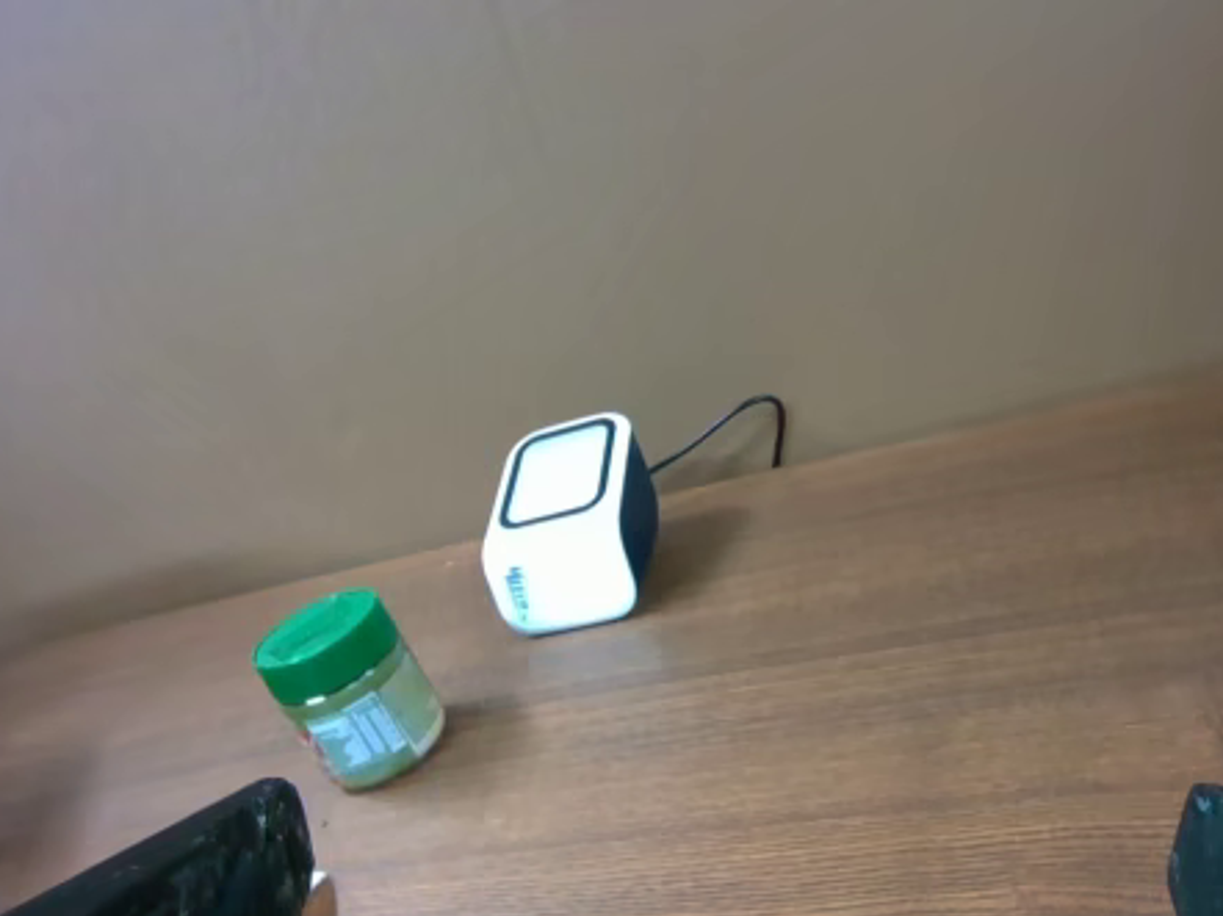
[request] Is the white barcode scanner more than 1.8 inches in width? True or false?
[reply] True.
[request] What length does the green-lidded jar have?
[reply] 3.9 inches.
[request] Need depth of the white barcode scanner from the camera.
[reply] 20.6 inches.
